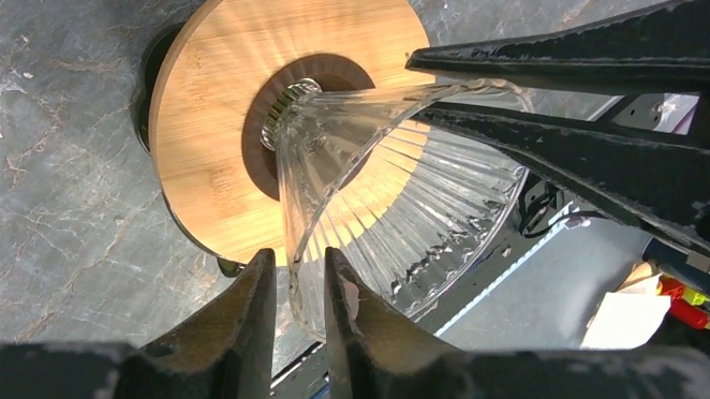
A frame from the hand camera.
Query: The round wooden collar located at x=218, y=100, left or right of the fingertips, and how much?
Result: Left by 26 mm
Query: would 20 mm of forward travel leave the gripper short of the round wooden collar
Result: Yes
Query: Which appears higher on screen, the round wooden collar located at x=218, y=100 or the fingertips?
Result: The round wooden collar located at x=218, y=100
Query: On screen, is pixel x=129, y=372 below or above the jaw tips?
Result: Below
